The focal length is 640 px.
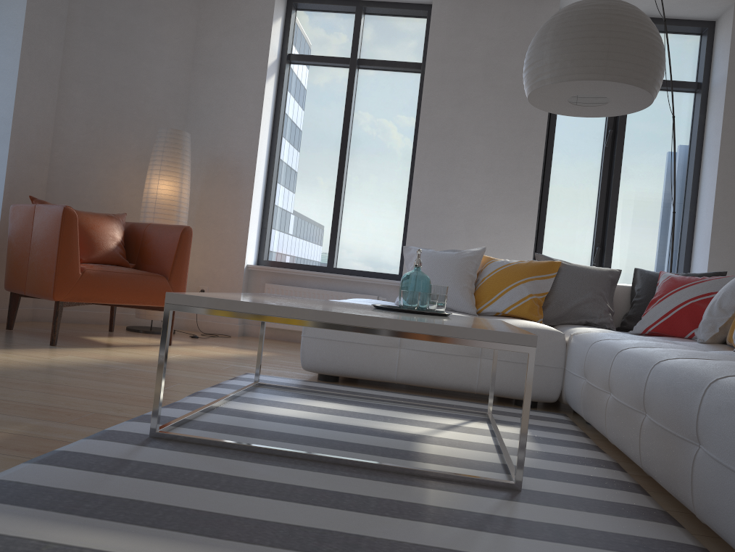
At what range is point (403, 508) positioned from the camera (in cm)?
153

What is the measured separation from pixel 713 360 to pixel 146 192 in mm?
4104

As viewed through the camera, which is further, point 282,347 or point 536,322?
point 282,347

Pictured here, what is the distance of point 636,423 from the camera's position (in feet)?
6.60

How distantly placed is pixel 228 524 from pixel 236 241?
13.6ft

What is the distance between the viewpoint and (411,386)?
3.61 metres

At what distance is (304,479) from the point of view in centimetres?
167

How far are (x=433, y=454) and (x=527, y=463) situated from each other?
12.2 inches

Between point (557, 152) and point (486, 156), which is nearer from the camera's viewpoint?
point (486, 156)

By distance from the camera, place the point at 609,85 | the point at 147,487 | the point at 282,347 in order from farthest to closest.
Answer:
the point at 282,347 > the point at 609,85 > the point at 147,487

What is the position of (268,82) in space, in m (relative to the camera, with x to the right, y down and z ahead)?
(-0.83, -1.62, 5.39)

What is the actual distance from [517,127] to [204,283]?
2.84 meters

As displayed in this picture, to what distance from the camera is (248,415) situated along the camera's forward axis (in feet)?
7.71

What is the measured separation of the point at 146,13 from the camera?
514cm

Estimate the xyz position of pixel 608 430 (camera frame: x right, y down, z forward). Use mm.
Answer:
(877, 562, 2340)

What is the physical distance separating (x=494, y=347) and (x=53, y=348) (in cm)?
271

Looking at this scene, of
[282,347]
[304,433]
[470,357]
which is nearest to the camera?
[304,433]

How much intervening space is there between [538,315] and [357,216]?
2.33m

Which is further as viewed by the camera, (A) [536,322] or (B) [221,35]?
(B) [221,35]

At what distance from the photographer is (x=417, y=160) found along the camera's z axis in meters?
5.16

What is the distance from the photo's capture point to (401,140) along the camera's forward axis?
5.64 m

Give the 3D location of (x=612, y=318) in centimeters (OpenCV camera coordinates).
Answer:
(153, 27, 400)

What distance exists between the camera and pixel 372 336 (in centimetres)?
330
